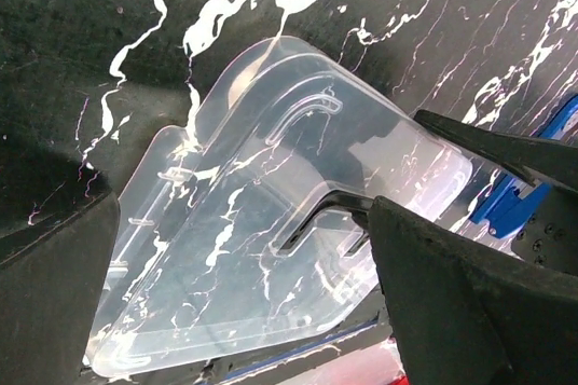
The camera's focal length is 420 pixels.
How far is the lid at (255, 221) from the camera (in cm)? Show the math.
Real span ≈ 20.8 cm
Endpoints: (117, 375), (374, 90)
Span in pixels = √((374 - 117)² + (375 - 90)²) = 384 px
Depth = focal length × real span / span in pixels = 420 × 20.8 / 384 = 22.8 cm
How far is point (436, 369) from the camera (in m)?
0.094
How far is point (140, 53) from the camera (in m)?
0.126
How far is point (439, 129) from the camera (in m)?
0.201
